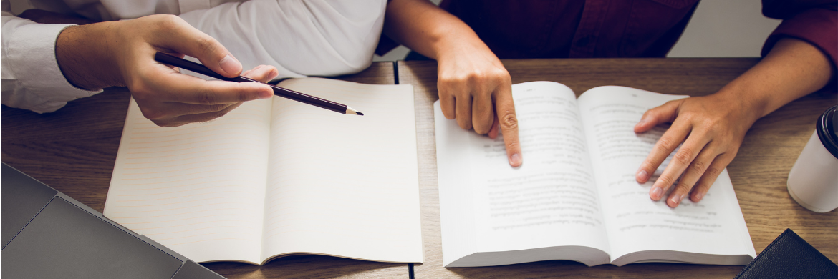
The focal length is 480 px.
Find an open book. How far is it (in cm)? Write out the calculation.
Location: (575, 189)
Edge pixels: (439, 167), (740, 214)
Span in the image = sqrt((740 - 439)**2 + (214 - 167)**2) = 305 px
True span ~ 26.5 cm
Distance = focal length * true span / span in the image = 480 * 26.5 / 305 = 41.7 cm
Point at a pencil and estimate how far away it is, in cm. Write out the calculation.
Location: (243, 79)
Edge pixels: (154, 55), (362, 114)
Span in the image = sqrt((362 - 154)**2 + (114 - 55)**2) = 216 px
True span ~ 17.1 cm
Distance = focal length * true span / span in the image = 480 * 17.1 / 216 = 38.0 cm
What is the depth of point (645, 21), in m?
0.565
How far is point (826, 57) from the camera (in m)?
0.496
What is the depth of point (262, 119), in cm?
45.1
